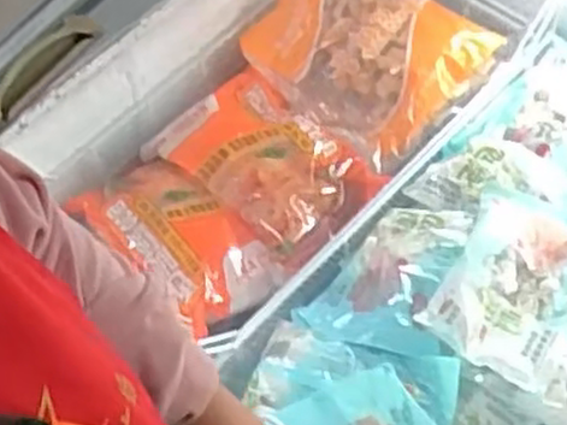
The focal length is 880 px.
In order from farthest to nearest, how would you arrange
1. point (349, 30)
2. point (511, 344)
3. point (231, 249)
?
point (349, 30)
point (231, 249)
point (511, 344)

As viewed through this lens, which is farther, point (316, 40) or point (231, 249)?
point (316, 40)

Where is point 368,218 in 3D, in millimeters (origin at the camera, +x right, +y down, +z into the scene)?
(101, 7, 1029)

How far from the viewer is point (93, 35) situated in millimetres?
960

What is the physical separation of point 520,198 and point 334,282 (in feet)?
0.784

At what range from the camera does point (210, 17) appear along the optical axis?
1.165 m

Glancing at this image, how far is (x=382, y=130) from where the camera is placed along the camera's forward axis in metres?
1.115

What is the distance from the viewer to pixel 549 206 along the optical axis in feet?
3.281

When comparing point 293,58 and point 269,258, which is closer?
point 269,258

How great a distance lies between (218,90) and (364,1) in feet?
0.750

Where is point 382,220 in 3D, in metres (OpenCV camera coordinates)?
(0.115, 0.010, 1.020)

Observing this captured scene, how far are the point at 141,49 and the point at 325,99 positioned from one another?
0.248 m

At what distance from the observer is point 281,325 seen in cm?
96.6

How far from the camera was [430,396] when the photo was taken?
0.887 m

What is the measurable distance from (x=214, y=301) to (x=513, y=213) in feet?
1.153

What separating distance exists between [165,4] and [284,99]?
0.201 m

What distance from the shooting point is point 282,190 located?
105.0 centimetres

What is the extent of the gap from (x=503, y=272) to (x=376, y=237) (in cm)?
15.2

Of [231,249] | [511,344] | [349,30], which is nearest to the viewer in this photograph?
[511,344]

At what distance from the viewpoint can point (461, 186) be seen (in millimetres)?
1028

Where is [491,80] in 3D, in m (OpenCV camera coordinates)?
(0.266, -0.169, 1.117)

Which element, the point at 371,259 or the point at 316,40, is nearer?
the point at 371,259

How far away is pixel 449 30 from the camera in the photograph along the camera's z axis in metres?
1.134
